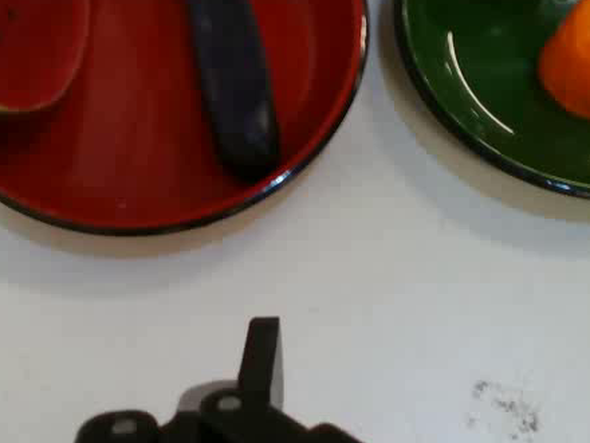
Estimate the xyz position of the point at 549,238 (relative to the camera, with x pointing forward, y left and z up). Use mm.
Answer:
(429, -134, -9)

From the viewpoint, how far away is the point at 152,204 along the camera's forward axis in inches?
17.21

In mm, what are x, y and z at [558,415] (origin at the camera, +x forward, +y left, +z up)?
(400, -129, -95)

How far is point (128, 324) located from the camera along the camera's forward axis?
1.377ft

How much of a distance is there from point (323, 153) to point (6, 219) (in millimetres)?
175

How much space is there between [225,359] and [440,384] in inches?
4.25

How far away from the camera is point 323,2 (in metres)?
0.46

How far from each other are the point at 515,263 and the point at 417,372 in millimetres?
78

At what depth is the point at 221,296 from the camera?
0.42 metres

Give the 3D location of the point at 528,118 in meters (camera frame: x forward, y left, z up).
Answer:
(0.447, -0.130, 0.057)

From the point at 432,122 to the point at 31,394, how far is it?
25.4cm

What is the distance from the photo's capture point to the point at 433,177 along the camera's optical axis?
442 mm

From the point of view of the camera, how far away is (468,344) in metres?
0.41

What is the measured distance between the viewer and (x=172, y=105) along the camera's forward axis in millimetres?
458

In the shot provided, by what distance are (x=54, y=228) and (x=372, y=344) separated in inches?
7.05

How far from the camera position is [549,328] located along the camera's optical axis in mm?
413

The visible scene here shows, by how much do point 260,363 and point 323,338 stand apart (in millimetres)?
272

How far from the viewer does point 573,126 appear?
0.45 m
